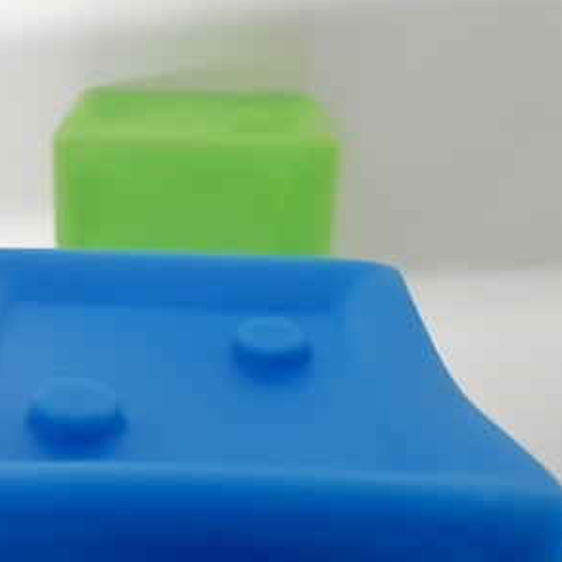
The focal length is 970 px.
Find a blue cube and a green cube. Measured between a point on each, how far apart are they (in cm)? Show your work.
Blue cube: pixel (58, 516), depth: about 7.1 cm
Green cube: pixel (162, 171), depth: about 18.3 cm
Difference across the image: about 3.4 cm
Depth difference = 18.3 - 7.1 = 11.2 cm
Total distance = sqrt(difference across the image^2 + depth difference^2) = sqrt(3.4^2 + 11.2^2) = 11.7 cm
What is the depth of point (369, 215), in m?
0.239
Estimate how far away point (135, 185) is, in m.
0.183
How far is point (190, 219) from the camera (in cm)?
18.6
